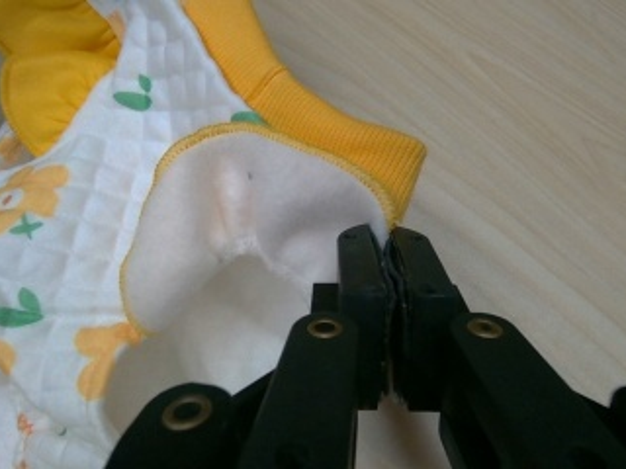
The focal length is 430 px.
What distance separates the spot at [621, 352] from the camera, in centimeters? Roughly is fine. 16
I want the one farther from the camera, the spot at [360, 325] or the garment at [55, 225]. garment at [55, 225]
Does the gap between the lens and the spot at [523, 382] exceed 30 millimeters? yes
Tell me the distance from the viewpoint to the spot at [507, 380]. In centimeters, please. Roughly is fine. 6
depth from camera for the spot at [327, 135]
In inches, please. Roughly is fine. 5
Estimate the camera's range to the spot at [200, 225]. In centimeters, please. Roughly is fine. 12
